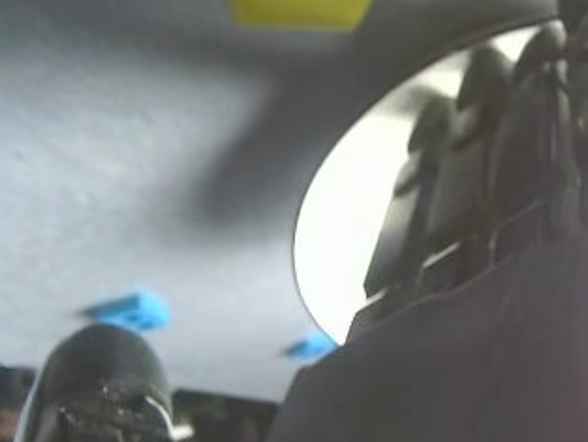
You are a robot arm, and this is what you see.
depth reading for the spot at (273, 81): 19 cm
range to the spot at (4, 271): 27 cm
distance between the spot at (4, 271) and the spot at (42, 111): 11 cm
